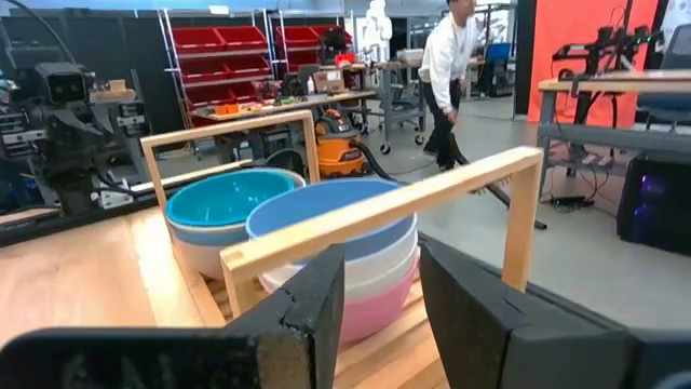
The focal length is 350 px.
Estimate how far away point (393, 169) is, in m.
3.34
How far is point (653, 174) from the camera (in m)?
1.74
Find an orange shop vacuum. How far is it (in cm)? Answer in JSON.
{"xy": [341, 158], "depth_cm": 312.1}
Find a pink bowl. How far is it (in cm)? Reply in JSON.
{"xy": [370, 312], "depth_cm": 27.2}
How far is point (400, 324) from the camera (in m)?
0.33
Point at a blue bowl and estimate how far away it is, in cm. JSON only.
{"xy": [214, 203], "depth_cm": 46.6}
